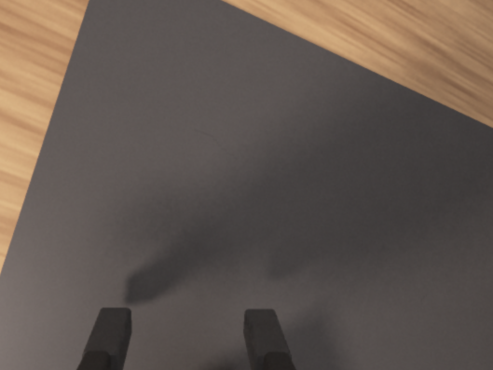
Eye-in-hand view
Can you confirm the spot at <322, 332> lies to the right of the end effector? Yes.
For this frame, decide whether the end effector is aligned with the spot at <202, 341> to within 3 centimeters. Yes.
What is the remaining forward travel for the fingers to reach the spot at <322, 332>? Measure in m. Approx. 0.023 meters.
